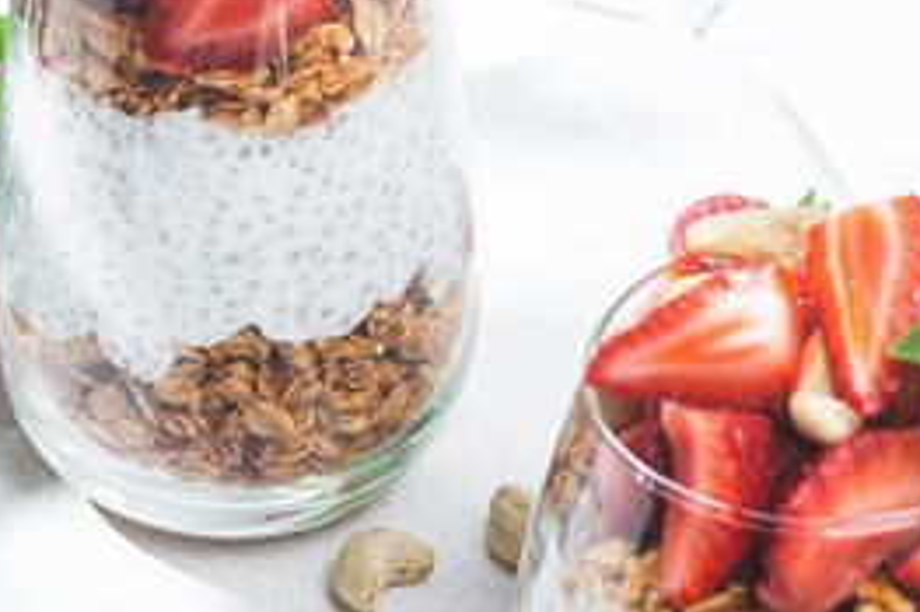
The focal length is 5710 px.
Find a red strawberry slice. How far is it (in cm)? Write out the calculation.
Position in the image: (708, 344)
Opposite edges: (585, 375), (799, 316)
Apparent size = √((799 - 585)² + (375 - 316)²) = 222 px
Actual size ≈ 3.4 cm
Depth = focal length × actual size / apparent size = 5710 × 3.4 / 222 = 87.5 cm
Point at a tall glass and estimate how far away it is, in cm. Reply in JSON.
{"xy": [229, 211], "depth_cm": 93.9}
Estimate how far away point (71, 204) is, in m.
0.954
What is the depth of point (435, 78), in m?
0.958
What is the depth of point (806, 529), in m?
0.858
